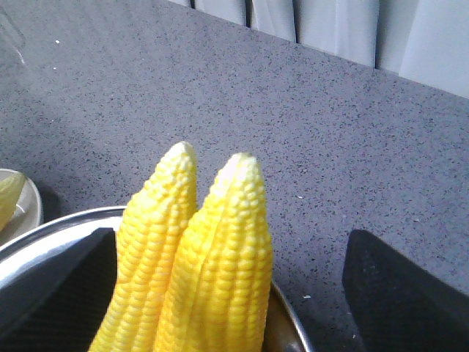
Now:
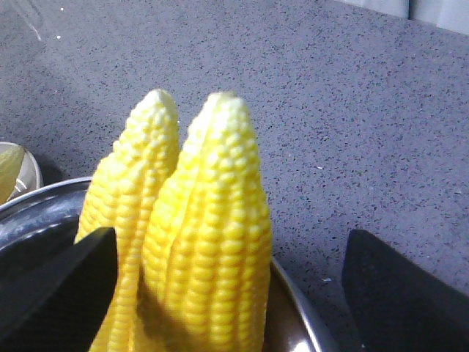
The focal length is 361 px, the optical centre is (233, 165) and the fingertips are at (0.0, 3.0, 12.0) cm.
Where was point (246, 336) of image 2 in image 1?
[252, 334]
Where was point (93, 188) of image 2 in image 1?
[128, 219]
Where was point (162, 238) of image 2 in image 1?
[193, 258]
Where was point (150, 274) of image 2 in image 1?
[183, 286]
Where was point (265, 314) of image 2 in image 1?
[265, 318]
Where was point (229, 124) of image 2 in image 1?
[247, 176]
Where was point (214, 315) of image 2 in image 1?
[230, 316]
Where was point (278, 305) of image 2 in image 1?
[273, 313]
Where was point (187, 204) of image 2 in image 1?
[215, 233]
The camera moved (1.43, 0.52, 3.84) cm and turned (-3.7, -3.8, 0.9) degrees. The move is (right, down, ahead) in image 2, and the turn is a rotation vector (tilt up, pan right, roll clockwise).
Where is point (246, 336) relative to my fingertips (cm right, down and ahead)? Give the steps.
Match in image 1: (252, 334)
Lens distortion: small
Corrected for the turn = (252, 334) rotated by (3.7, 3.8, -0.9) degrees = (278, 307)
Parallax in x = 278 − 246 = 32 px
Pixels from centre = 278 − 233 = 45 px
Depth = (focal length × move right − pixels from centre × move ahead) ÷ parallax = (361 × 1.43 − 45 × 3.84) ÷ 32 = (516.23 − 172.8) ÷ 32 = 343.43 ÷ 32 = 10.7 cm
Right of the camera = (x − centre x) × depth ÷ focal length = (246 − 233) × 10.7 ÷ 361 = 0.4 cm
Down from the camera = (y − centre y) × depth ÷ focal length = (336 − 165) × 10.7 ÷ 361 = 5.1 cm
Offset = (right, down, depth) − fingertips = (0.4, 5.1, 10.7) − (0.0, 3.0, 12.0) = (0.4, 2.1, -1.3) cm
Between the fingers? maybe
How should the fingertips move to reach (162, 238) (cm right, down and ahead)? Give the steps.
Match in image 1: (193, 258)
Lens distortion: small
Corrected for the turn = (193, 258) rotated by (3.7, 3.8, -0.9) degrees = (219, 234)
Parallax in x = 219 − 162 = 57 px
Pixels from centre = 219 − 233 = -14 px
Depth = (focal length × move right − pixels from centre × move ahead) ÷ parallax = (361 × 1.43 − (-14) × 3.84) ÷ 57 = (516.23 − (-53.76)) ÷ 57 = 569.99 ÷ 57 = 10.0 cm
Right of the camera = (x − centre x) × depth ÷ focal length = (162 − 233) × 10.0 ÷ 361 = -2.0 cm
Down from the camera = (y − centre y) × depth ÷ focal length = (238 − 165) × 10.0 ÷ 361 = 2.0 cm
Offset = (right, down, depth) − fingertips = (-2.0, 2.0, 10.0) − (0.0, 3.0, 12.0) = (-2.0, -1.0, -2.0) cm
Between the fingers? maybe
